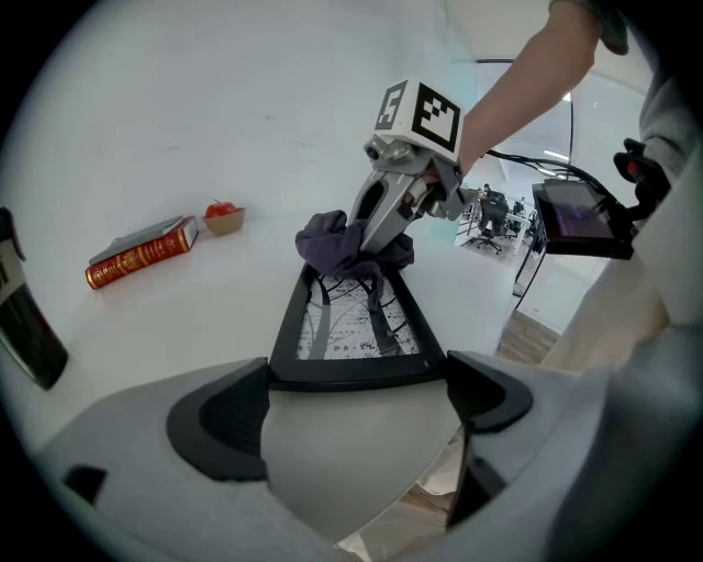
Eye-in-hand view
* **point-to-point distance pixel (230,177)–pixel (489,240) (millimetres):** 3684
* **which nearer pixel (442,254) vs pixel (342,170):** pixel (442,254)
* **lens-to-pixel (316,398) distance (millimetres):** 87
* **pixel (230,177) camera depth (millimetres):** 377
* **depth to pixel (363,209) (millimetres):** 210
